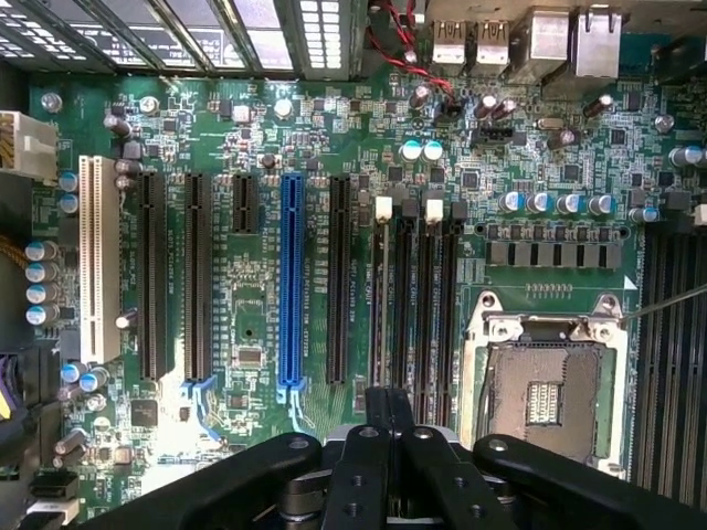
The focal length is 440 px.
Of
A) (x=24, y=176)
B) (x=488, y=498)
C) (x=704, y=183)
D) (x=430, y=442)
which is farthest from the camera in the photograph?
(x=704, y=183)

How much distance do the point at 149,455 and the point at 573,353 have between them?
0.653 feet

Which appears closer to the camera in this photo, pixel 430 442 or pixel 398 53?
pixel 430 442

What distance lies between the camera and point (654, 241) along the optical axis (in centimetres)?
19.3

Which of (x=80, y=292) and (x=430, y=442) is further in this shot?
(x=80, y=292)

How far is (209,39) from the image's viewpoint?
0.159m

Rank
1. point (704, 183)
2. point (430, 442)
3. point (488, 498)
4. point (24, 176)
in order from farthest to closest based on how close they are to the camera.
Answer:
point (704, 183)
point (24, 176)
point (430, 442)
point (488, 498)

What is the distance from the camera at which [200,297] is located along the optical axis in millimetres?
186

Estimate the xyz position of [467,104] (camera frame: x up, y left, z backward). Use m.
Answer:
(0.073, -0.051, -0.190)

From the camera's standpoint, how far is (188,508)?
7.6 cm

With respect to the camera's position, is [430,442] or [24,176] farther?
[24,176]

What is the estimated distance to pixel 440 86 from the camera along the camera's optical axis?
0.566 ft

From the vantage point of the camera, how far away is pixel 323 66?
17.6 centimetres

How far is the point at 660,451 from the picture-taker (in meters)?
0.201

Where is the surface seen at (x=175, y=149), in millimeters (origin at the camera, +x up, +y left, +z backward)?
(53, 78, -190)

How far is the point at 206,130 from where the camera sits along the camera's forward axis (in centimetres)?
18.9

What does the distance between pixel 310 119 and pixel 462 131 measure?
2.64 inches

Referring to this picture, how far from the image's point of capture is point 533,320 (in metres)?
0.195

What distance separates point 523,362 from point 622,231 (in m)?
0.075

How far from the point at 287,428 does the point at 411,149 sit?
0.136m

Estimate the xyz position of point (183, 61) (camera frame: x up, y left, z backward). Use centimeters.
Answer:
(8.5, 6.9, -17.6)

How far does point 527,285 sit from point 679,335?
7.5 cm

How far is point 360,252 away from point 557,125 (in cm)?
10.3
